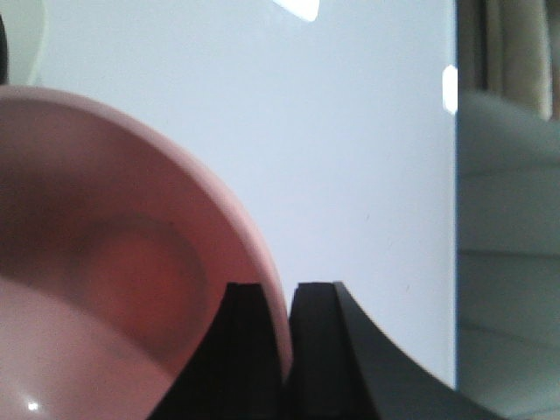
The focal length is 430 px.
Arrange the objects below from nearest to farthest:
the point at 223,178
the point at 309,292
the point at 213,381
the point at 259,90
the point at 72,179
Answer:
the point at 213,381
the point at 309,292
the point at 72,179
the point at 223,178
the point at 259,90

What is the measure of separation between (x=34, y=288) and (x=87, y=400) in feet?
0.141

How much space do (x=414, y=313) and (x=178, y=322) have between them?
40.9 centimetres

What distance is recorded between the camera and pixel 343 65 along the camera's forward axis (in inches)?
19.02

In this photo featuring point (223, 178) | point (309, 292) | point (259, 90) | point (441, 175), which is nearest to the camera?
point (309, 292)

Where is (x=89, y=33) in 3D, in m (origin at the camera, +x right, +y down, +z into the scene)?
(-0.136, -0.121, 0.316)

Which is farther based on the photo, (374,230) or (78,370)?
(374,230)

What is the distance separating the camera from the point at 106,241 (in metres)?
0.157

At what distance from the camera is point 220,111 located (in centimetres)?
37.5

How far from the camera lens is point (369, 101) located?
19.82 inches

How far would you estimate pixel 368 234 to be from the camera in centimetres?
47.3

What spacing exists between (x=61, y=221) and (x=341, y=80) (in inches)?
15.15

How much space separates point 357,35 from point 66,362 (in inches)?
18.25

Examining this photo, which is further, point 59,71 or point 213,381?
point 59,71

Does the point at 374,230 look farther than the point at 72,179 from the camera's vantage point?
Yes

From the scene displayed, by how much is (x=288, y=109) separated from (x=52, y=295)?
310 millimetres

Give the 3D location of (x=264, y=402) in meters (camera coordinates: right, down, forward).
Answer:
(-0.002, 0.033, 0.070)

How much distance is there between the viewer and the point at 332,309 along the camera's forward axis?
0.099 metres

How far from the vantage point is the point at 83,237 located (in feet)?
0.514

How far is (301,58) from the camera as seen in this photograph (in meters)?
0.445

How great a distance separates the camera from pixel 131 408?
15.1 centimetres

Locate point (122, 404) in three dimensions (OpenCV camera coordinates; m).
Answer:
(-0.054, 0.071, 0.151)
